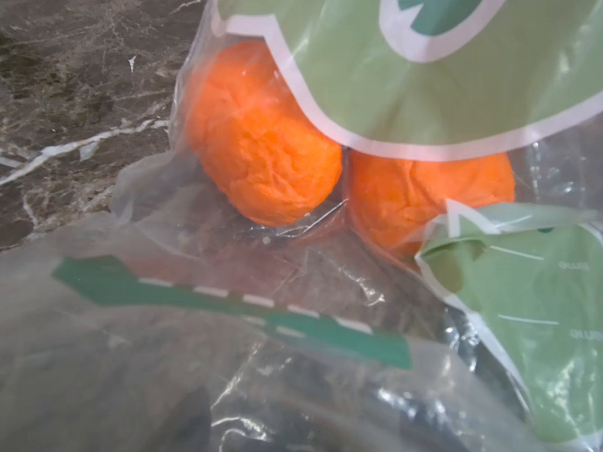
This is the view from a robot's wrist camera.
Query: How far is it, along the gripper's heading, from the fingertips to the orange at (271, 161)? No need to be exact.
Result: 5 centimeters.
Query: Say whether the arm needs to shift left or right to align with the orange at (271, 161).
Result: Left.
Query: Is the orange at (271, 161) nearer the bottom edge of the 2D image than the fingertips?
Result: No.
